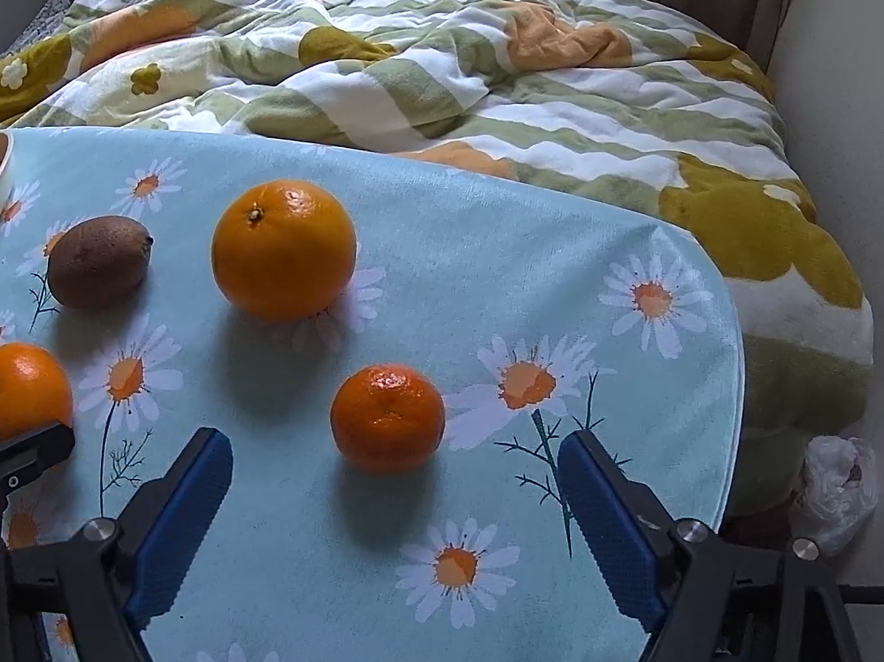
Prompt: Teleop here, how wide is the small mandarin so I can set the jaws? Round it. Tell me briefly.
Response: The small mandarin: about 0.04 meters.

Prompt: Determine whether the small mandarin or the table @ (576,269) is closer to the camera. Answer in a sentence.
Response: The small mandarin is nearer the lens.

